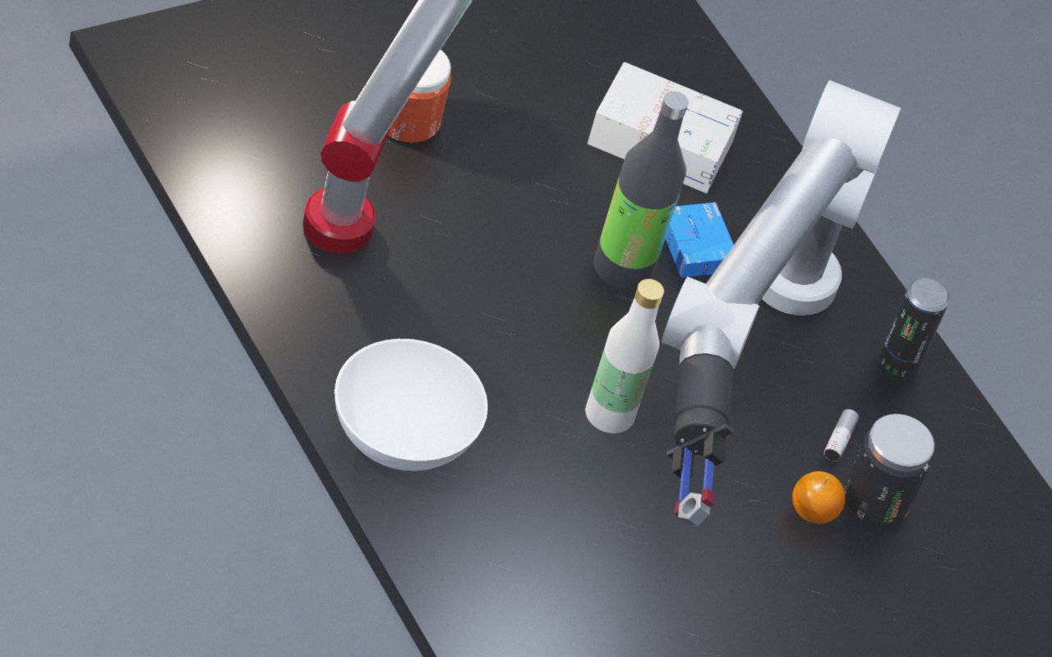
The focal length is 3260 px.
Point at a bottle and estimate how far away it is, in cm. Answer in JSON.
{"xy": [643, 201], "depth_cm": 389.7}
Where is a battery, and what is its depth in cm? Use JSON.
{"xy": [841, 435], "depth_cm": 390.4}
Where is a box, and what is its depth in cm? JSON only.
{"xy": [639, 114], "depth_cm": 413.1}
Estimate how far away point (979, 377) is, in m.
5.138
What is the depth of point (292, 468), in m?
4.776
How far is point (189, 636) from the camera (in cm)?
455.6
